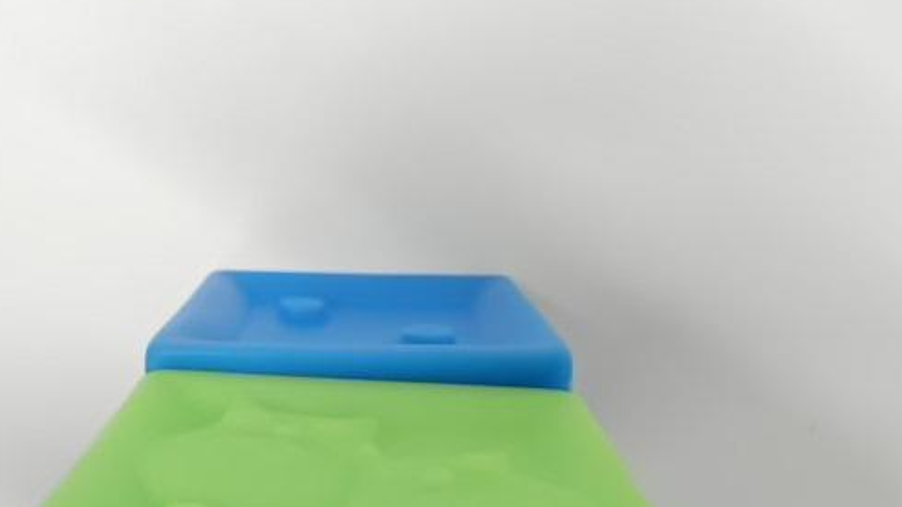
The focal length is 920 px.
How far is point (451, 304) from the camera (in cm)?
14.9
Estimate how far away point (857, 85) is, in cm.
15.4
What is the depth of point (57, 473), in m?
0.17
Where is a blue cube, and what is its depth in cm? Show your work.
Pixel: (416, 328)
Edge pixels: (174, 316), (554, 334)
Apparent span = √((554 − 174)² + (334 − 316)²) = 380 px
Real span ≈ 5.2 cm
Depth = focal length × real span ÷ apparent span = 920 × 5.2 ÷ 380 = 12.6 cm
